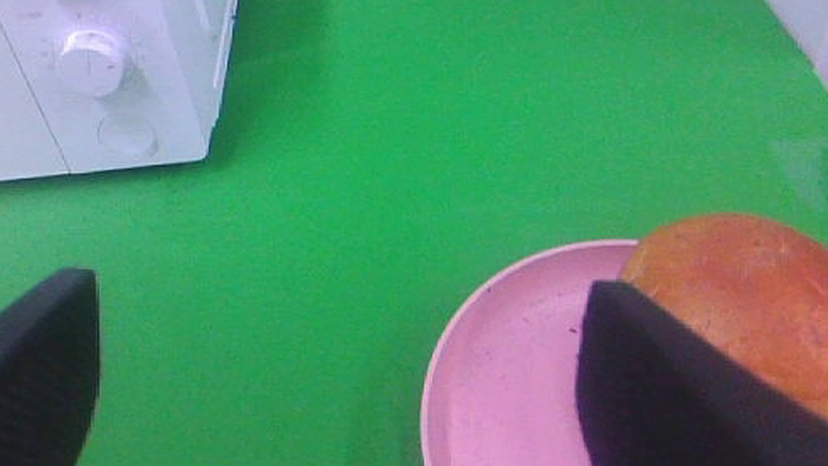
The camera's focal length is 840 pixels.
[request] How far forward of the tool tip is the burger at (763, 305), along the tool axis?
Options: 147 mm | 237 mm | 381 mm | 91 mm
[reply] 147 mm
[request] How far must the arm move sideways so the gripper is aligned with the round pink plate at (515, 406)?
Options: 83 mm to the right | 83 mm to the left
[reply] 83 mm to the right
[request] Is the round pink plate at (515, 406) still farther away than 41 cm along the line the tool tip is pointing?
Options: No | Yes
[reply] No
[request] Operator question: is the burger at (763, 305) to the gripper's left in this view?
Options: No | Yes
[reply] No
